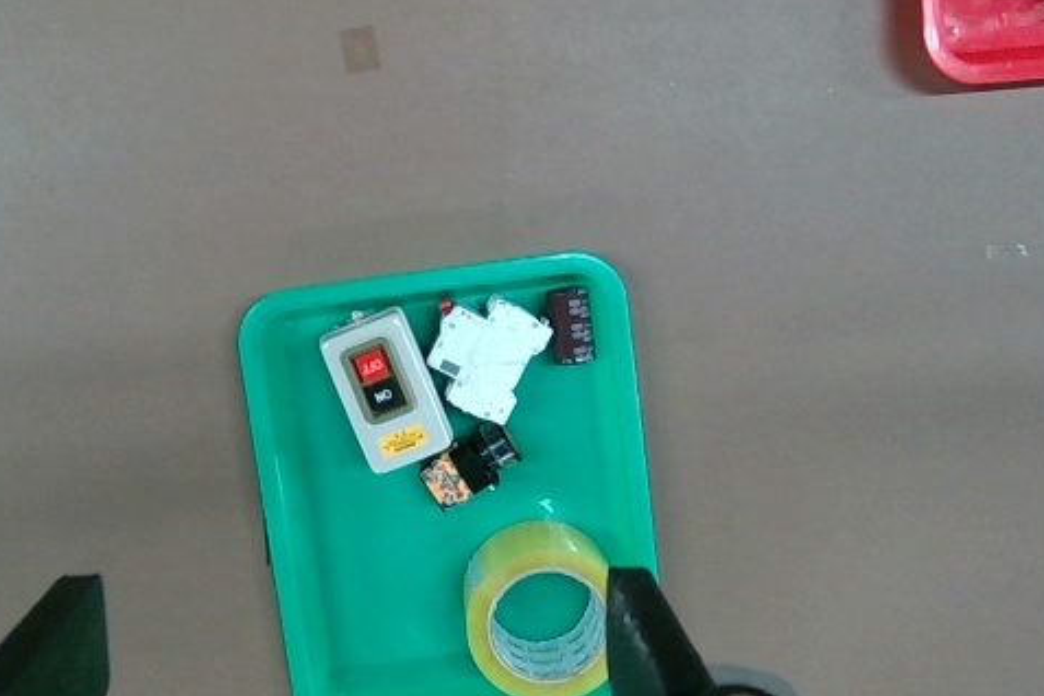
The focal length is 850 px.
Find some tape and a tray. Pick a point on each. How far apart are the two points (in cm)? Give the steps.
Tape: at (561, 668), depth ~ 58.1 cm
Tray: at (370, 559), depth ~ 61.1 cm
Gap in the image plane ~ 14.8 cm
Depth gap = 61.1 - 58.1 = 3.0 cm
Straight-line distance = sqrt(gap in the image plane**2 + depth gap**2) = sqrt(14.8**2 + 3.0**2) = 15.1 cm
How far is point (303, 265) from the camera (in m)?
0.591
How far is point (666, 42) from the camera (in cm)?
57.7
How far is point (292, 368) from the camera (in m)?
0.593
